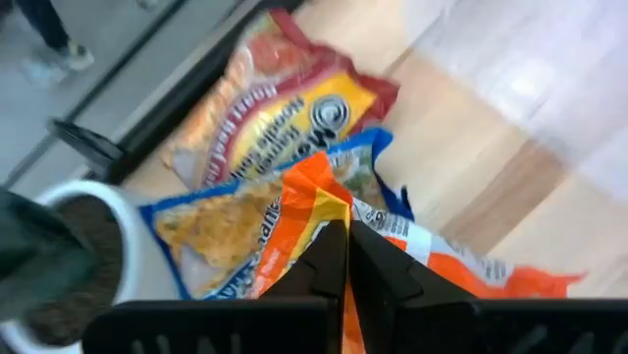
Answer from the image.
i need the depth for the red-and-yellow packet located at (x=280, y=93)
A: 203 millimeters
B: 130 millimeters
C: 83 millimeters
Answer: A
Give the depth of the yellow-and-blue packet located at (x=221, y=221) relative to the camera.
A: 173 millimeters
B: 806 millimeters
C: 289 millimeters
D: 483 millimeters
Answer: A
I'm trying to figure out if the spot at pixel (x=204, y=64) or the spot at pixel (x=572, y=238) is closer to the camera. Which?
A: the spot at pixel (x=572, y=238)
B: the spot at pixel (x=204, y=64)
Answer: A
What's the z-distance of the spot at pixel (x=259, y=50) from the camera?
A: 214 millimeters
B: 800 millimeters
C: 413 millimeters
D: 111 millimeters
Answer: A
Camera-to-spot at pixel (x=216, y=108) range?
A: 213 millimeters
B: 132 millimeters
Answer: A
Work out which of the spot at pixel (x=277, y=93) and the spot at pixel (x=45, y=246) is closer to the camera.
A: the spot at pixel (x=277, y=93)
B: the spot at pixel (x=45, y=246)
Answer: B
